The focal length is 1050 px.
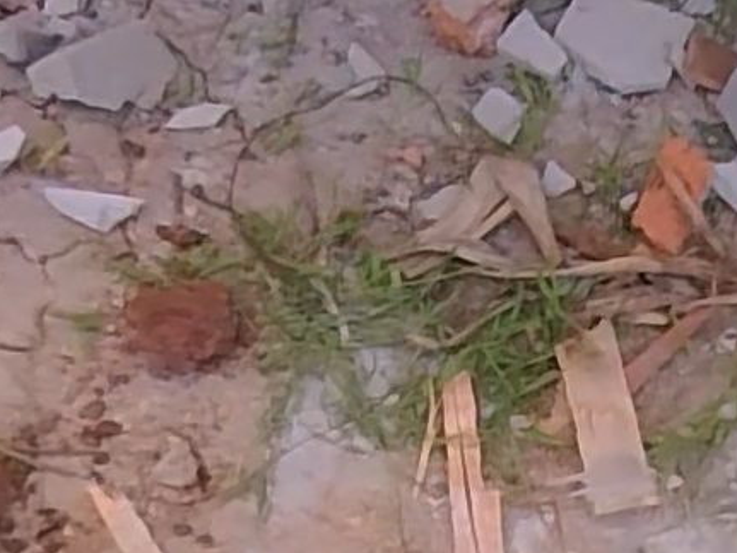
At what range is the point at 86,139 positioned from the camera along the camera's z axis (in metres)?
0.79

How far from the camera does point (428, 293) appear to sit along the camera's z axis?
0.73m

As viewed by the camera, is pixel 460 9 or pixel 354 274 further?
pixel 460 9

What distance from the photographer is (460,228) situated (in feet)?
2.46

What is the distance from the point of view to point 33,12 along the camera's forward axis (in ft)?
2.85

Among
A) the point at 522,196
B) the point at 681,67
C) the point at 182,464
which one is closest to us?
the point at 182,464

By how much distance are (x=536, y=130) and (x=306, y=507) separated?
0.34m

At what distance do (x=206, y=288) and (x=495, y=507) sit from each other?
0.793 feet

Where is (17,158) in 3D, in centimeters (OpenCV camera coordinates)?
(-24.4, -8.3, 77.8)

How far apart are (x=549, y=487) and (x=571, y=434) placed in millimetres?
40

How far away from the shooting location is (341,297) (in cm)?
73.6

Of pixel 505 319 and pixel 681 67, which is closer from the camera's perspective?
pixel 505 319

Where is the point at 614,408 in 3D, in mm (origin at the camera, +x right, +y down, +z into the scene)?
(161, 86, 673)

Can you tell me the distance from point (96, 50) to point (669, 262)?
449 mm

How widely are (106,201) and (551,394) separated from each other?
0.34 m

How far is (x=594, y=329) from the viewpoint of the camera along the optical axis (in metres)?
0.71

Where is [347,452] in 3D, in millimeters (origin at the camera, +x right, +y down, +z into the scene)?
(-12, 113, 681)

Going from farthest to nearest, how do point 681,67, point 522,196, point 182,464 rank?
point 681,67 → point 522,196 → point 182,464

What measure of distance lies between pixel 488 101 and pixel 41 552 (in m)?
0.45

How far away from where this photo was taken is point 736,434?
680 millimetres

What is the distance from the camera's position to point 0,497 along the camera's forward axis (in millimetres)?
652

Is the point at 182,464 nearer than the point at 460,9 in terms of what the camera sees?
Yes

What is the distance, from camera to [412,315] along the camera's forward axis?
725 mm
